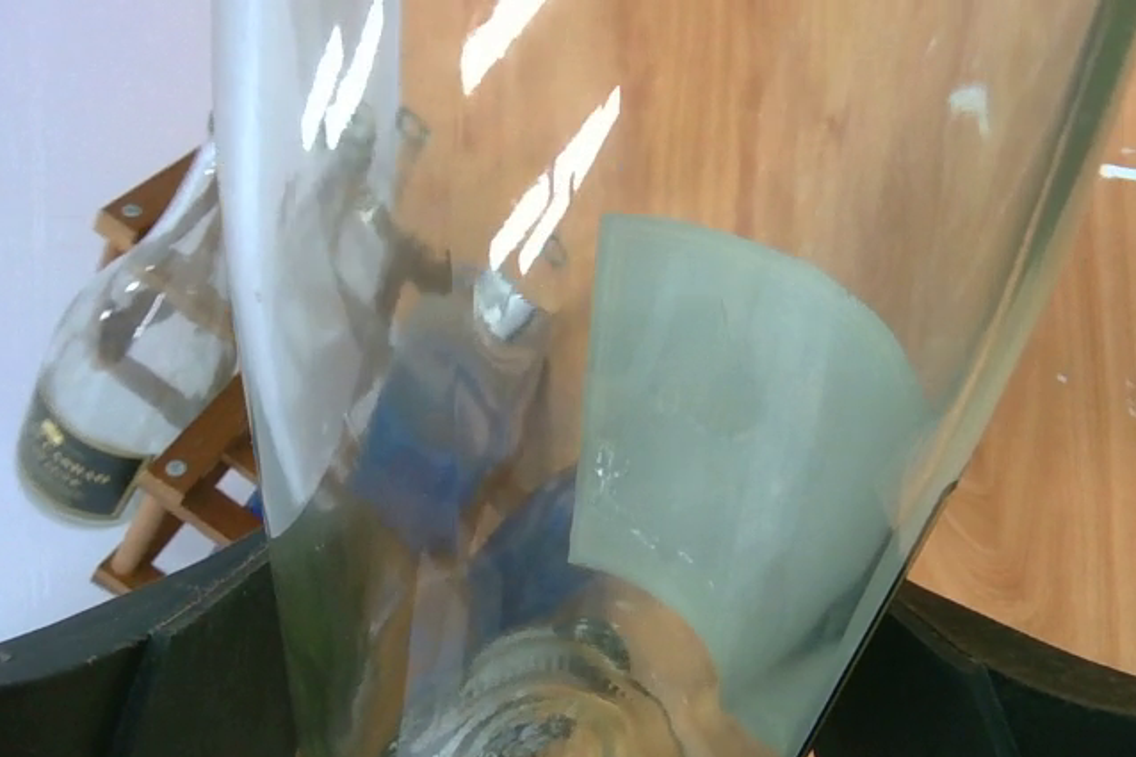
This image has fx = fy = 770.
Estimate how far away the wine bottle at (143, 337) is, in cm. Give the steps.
Actual size ≈ 7.8 cm
Edge pixels: (82, 290), (216, 393)
Size in the image = √((216 - 82)² + (393 - 290)²) = 169 px
Distance from the camera = focal length · actual size / size in the image = 770 · 7.8 / 169 = 35.5 cm
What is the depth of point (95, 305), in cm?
35.8
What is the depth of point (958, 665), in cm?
8.4
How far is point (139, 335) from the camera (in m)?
0.350
